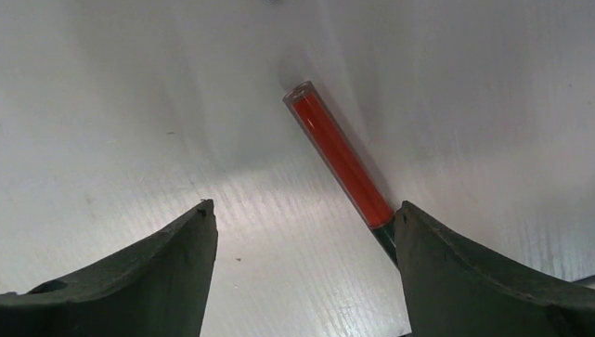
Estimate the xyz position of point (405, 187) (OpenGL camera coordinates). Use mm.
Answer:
(47, -8, -174)

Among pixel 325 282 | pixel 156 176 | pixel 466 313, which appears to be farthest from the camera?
pixel 325 282

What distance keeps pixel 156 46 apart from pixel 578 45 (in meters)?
0.164

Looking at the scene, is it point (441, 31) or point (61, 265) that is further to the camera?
point (61, 265)

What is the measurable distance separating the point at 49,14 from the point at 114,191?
0.234ft

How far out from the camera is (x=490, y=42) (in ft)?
0.498

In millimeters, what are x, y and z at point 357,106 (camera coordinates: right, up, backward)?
(24, 25, -160)

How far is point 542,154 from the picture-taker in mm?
170

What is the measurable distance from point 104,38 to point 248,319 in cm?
14.0

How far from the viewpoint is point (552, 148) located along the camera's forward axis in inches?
6.65

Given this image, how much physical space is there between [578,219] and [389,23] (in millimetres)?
130

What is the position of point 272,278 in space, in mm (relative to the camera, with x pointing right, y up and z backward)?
(-12, -52, -190)

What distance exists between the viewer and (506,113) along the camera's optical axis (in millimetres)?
163

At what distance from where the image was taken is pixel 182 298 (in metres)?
0.107

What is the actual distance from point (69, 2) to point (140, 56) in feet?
0.096

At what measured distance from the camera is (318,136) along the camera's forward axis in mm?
157

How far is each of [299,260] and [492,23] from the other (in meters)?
0.128

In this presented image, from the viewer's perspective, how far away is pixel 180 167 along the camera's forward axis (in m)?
0.168

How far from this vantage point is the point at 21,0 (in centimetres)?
14.2

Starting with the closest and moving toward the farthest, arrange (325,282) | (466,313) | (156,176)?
(466,313)
(156,176)
(325,282)

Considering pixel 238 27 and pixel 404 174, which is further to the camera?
pixel 404 174

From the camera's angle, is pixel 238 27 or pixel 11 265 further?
pixel 11 265

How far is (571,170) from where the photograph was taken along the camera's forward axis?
0.173 meters
